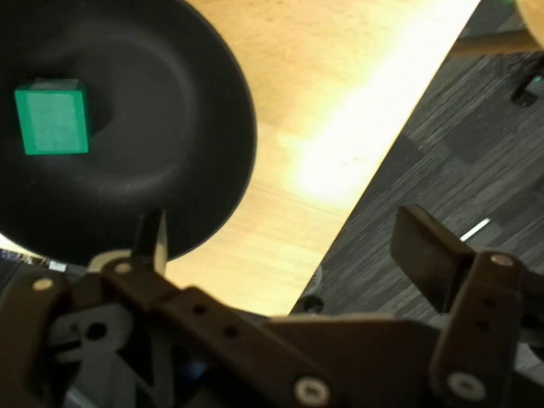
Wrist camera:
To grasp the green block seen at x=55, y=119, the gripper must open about 4 cm.
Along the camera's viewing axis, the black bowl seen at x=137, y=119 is 28 cm out.
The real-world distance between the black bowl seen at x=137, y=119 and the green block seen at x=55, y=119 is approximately 5 cm.
